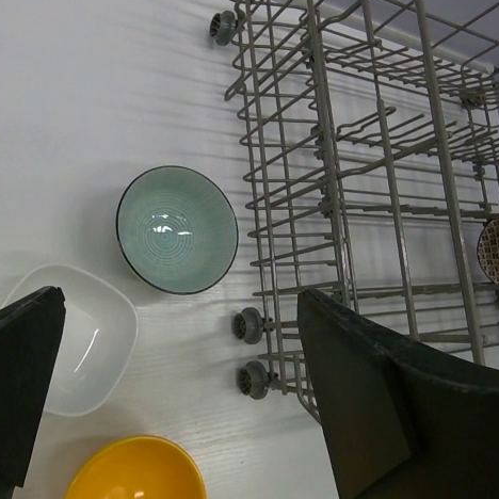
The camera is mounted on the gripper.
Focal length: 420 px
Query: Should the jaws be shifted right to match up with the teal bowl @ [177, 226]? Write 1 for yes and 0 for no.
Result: 0
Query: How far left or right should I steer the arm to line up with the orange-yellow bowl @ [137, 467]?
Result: 4.3 centimetres to the left.
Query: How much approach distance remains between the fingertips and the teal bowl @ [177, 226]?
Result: 17.9 centimetres.
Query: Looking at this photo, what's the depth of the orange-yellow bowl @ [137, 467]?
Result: 32.8 centimetres.
